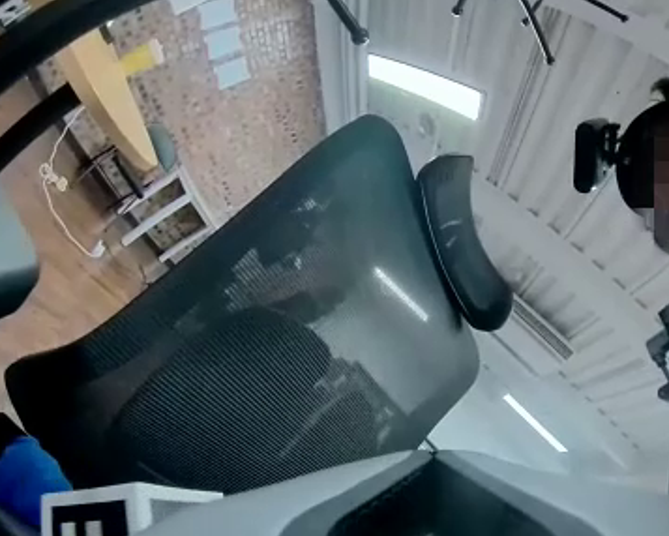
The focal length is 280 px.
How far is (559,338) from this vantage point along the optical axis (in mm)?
2073

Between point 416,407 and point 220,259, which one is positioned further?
point 416,407

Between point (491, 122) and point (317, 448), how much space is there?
2540mm

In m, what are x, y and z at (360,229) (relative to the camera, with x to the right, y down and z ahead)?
(0.031, -0.048, 0.355)

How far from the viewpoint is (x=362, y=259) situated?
358 millimetres

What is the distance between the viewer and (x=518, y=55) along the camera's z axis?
4.837ft

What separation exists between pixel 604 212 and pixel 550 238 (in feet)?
1.748

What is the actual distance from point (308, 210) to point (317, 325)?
12.5 centimetres

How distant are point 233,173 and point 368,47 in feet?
6.157

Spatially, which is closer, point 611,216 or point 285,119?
point 611,216

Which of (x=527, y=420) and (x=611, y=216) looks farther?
(x=527, y=420)

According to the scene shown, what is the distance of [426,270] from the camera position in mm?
434

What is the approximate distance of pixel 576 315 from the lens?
1.996 m

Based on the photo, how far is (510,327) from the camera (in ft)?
8.291

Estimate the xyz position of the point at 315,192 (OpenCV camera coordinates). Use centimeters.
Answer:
(-2.2, -8.2, 31.6)

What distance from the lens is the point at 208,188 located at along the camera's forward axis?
3.033m

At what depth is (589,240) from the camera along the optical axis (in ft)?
5.298

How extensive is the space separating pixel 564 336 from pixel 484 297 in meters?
2.786

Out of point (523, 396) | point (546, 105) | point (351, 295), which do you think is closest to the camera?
point (351, 295)

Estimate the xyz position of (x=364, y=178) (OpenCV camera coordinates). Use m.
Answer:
(0.034, -0.112, 0.352)

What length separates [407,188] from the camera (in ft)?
1.316

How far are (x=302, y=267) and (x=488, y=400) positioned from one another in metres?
4.280

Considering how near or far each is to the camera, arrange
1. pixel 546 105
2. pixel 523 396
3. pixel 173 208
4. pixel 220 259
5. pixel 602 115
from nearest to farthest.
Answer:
pixel 220 259 → pixel 602 115 → pixel 546 105 → pixel 173 208 → pixel 523 396
